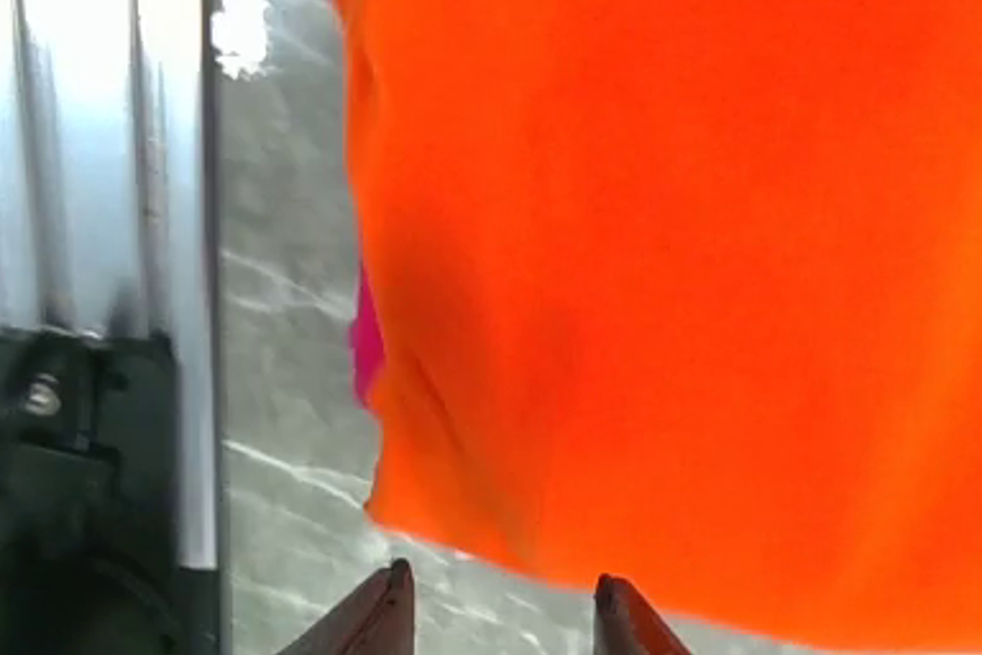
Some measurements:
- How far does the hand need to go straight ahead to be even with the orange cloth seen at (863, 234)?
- approx. 88 mm
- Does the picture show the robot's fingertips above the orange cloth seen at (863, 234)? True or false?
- false
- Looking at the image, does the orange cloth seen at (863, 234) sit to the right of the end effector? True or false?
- true
